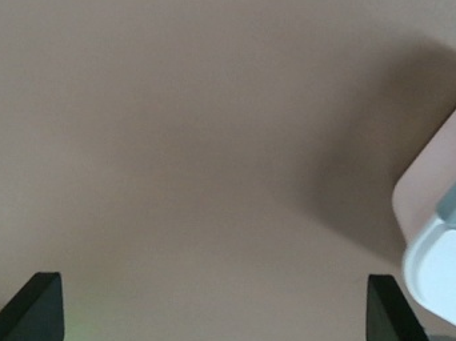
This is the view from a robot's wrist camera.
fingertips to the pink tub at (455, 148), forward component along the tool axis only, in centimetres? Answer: 34.9 cm
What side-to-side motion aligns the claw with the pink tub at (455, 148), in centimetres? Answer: right by 21.7 cm
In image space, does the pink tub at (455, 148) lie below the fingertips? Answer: no
